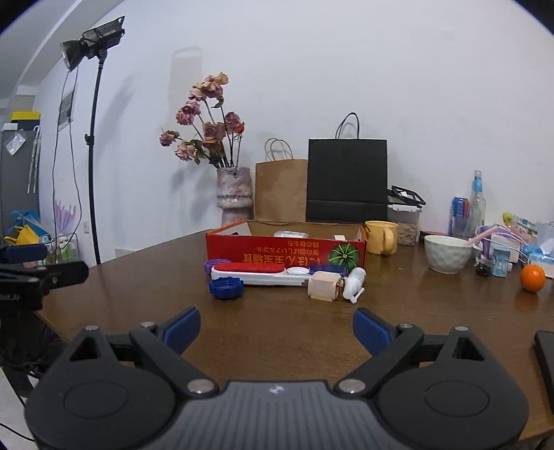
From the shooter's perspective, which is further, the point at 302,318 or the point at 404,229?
the point at 404,229

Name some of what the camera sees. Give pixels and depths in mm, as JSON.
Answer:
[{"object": "yellow mug", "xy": [381, 237], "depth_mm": 623}]

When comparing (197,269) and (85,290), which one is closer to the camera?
(85,290)

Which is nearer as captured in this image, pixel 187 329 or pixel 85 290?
pixel 187 329

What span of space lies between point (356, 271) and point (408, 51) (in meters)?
0.872

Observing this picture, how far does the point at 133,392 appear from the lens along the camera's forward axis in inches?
1.86

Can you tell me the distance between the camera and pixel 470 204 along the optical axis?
2.235ft

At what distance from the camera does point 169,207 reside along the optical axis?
45.48 inches

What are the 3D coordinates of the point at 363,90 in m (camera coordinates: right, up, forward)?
(0.304, 0.565, 0.754)

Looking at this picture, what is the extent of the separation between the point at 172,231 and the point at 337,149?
84.7cm

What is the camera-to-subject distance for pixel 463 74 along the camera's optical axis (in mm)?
591

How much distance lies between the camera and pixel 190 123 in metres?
0.848

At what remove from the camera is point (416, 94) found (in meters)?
0.690

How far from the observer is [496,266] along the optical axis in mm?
437

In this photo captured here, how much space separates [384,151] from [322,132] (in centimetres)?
25.4

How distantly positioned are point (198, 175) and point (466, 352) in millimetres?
1132

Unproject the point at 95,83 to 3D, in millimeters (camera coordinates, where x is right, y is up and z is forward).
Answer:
(-1311, 1192, 1195)

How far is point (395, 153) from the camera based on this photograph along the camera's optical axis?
2.548 ft
